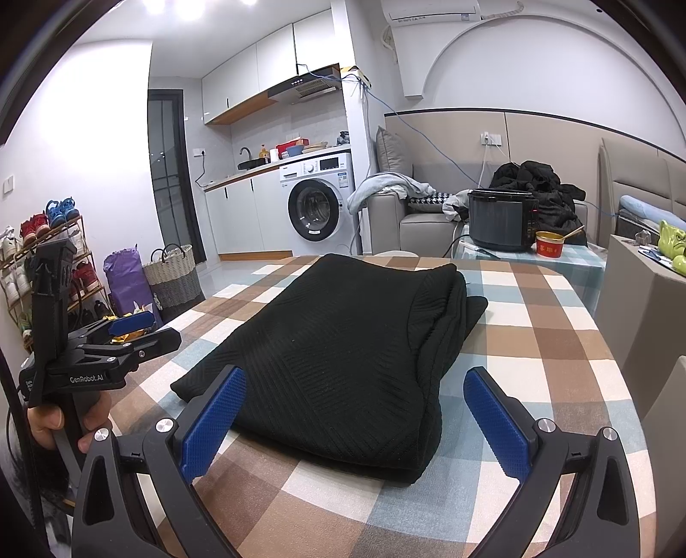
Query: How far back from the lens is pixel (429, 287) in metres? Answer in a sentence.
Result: The camera is 0.4 metres from pixel (429, 287).
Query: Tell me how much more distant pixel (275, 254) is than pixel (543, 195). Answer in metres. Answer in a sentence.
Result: Depth difference is 1.5 metres.
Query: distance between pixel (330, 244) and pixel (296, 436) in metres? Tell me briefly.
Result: Straight line: 1.9 metres.
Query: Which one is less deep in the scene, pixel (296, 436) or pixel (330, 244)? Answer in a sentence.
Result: I'd say pixel (296, 436).
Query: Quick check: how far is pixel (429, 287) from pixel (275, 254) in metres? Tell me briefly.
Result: Estimated: 2.3 metres.
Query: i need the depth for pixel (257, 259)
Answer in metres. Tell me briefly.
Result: 2.6 metres or so.
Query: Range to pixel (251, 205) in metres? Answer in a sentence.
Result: The depth is 2.3 metres.
